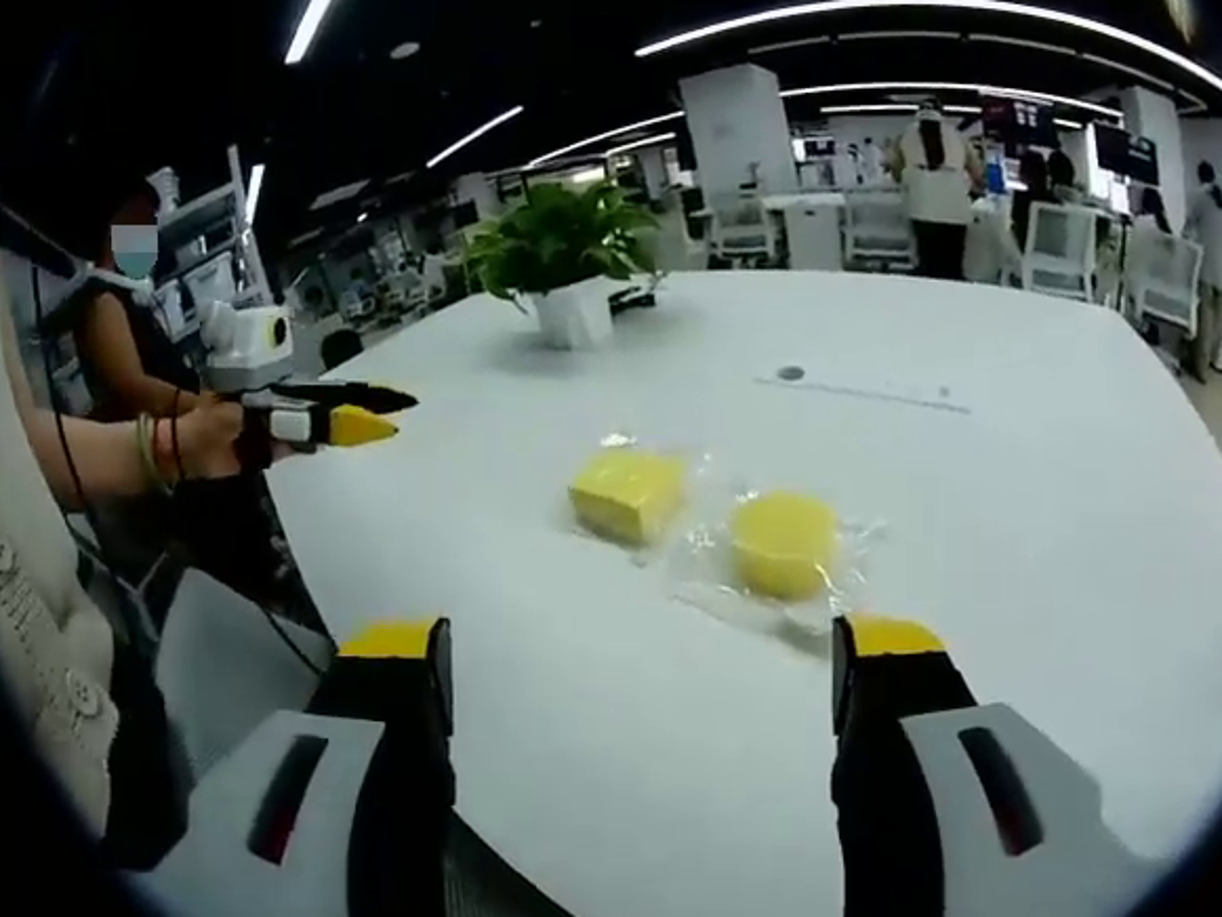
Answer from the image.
Rebuilding this photo as paper cutout layers, should the potted plant be placed in front of the square block seen at (627, 493)?
Options: no | yes
no
Scanning upward from the bottom edge of the image, which of the potted plant or the square block seen at (627, 493) do you hit last?
Options: the square block | the potted plant
the potted plant
If the potted plant tows the round block seen at (781, 541) behind it, which way is the pair heading in the image, left or right?
Options: left | right
left
If depth is the z coordinate along the optical axis, pointing away from the lens, is the depth of the square block seen at (627, 493) higher than that of the potted plant?
Options: no | yes
no
To keep the potted plant from colliding with the round block seen at (781, 541), which sideways direction in the image should it not be moved, right or left?
Options: left | right
right
